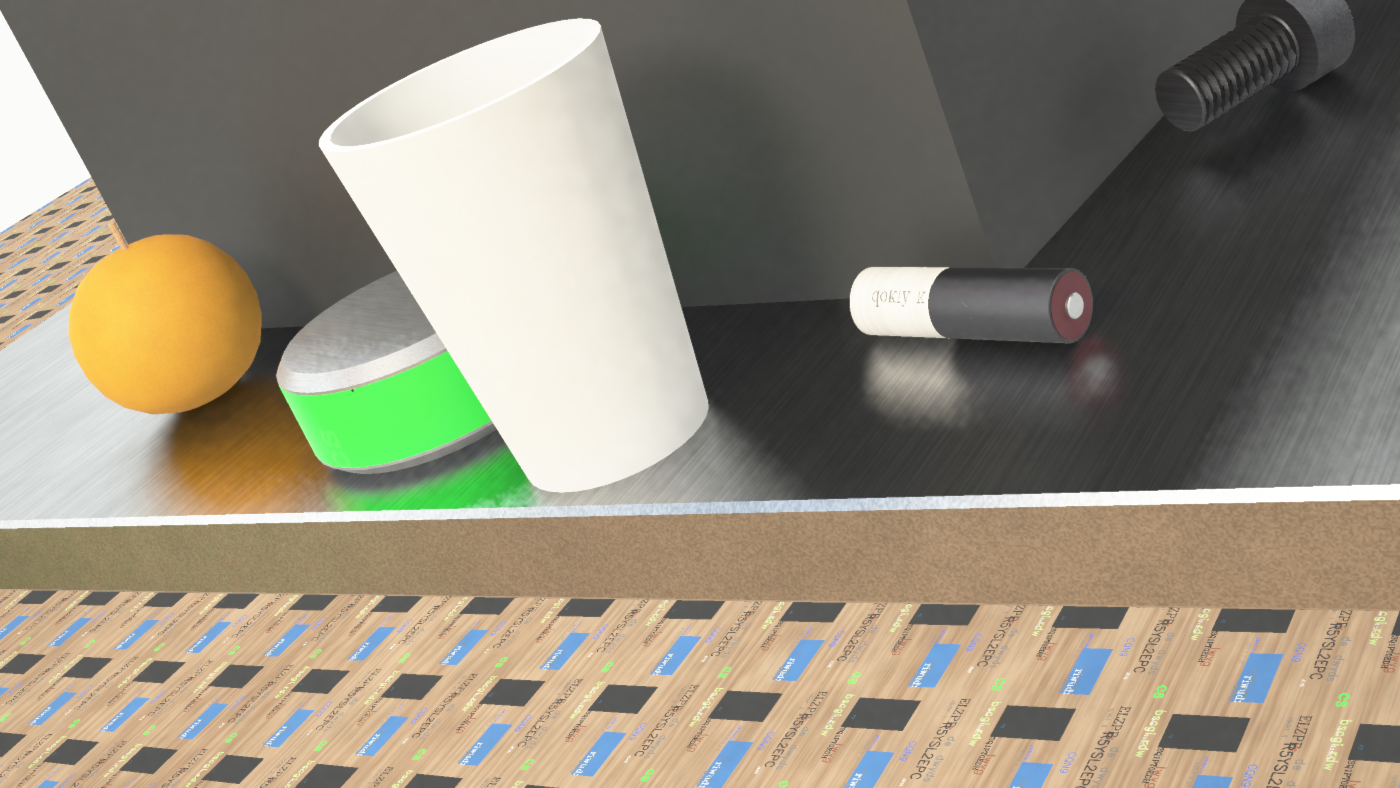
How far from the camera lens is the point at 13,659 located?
2505mm

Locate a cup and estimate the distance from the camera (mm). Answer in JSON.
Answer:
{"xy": [532, 248], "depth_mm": 431}

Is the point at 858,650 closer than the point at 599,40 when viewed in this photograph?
No

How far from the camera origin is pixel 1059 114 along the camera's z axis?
0.503m

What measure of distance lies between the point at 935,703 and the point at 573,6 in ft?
3.982

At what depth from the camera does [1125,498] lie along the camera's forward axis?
0.371 meters

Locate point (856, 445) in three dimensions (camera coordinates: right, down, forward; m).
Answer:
(0.038, 0.012, 0.433)

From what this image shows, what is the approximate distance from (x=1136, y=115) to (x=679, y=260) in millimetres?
144

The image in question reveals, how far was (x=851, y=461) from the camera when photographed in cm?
42.7

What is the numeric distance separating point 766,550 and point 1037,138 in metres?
0.147

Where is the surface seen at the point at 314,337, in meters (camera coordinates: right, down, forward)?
(-0.118, -0.017, 0.549)

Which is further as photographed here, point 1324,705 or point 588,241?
point 1324,705

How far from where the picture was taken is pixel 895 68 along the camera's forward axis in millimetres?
461

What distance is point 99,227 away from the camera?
16.076 feet

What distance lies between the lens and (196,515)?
0.554 meters

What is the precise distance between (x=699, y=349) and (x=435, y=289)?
0.340 ft

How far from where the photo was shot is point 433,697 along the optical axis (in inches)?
77.99

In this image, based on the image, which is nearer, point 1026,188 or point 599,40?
point 599,40
